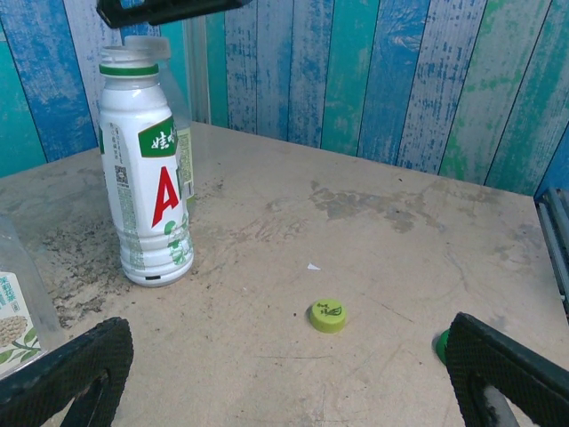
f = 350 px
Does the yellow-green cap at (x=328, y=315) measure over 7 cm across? no
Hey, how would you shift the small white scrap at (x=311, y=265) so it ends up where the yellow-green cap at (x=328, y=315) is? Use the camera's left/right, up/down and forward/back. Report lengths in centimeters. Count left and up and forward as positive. (-0.9, -3.1, -7.5)
